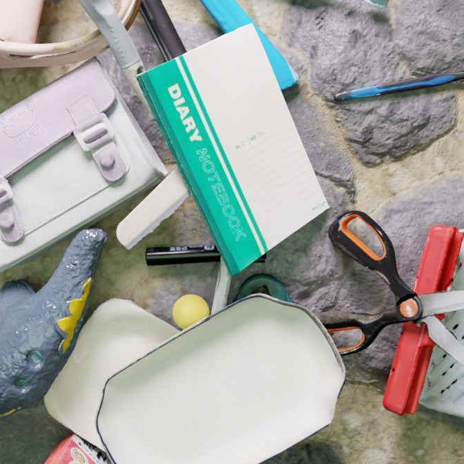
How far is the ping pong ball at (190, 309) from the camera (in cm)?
69.8
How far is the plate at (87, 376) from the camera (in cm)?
71.4
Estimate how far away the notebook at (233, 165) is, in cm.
63.2
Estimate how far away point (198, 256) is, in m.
0.690
